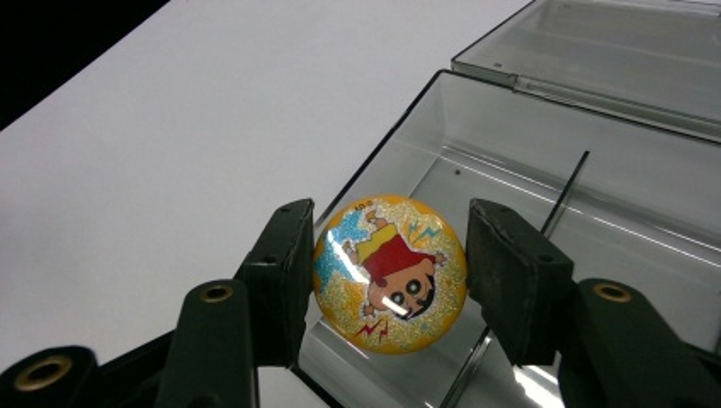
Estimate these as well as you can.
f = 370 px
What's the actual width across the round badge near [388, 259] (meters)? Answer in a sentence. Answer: For the round badge near [388, 259], the width is 0.037m.
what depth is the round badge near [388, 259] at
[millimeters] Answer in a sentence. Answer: The distance between the lens and the round badge near [388, 259] is 88mm.
